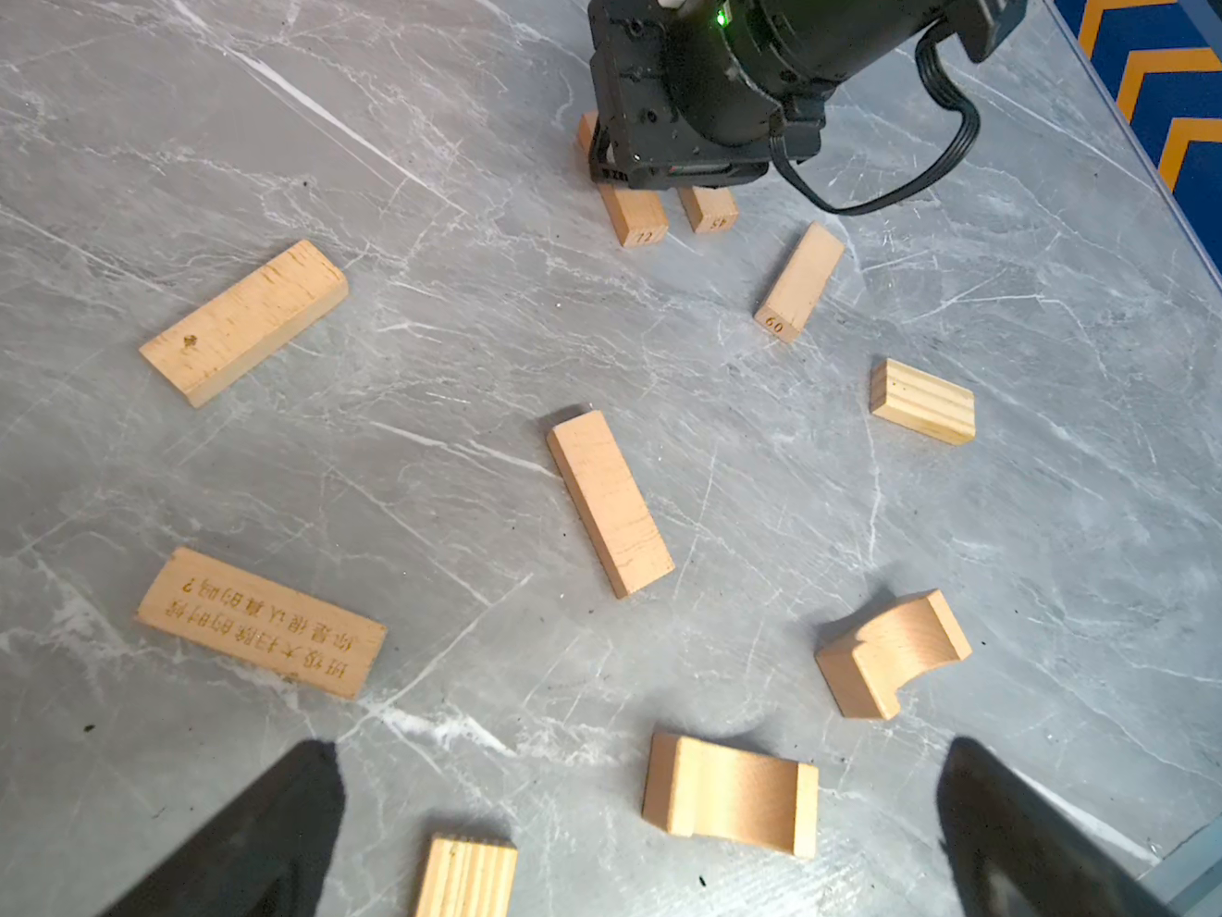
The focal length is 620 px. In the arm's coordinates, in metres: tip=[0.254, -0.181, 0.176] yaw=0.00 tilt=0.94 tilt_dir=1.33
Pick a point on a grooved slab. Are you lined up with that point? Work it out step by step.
Grooved slab: at (295, 289)
Going straight down, the gripper lands at: (494, 750)
Gap right in the picture: about -0.100 m
Gap up in the picture: about 0.163 m
Picture right, in the arm's axes = (cos(yaw), sin(yaw)) = (cos(0.00), sin(0.00)) = (1.000, 0.000)
Picture up, in the arm's axes = (-sin(yaw), cos(yaw)) = (0.000, 1.000)
Move = gap right * picture right + gap up * picture up = -0.100 * (1.000, 0.000) + 0.163 * (0.000, 1.000) = (-0.100, 0.163) m
Target = tip + move = (0.254, -0.181) + (-0.100, 0.163) = (0.154, -0.018) m
Distance to move = sqrt((-0.100)^2 + 0.163^2) = 0.191 m
Lined up (within 0.02 m)? 0.191 >= 0.02, so no
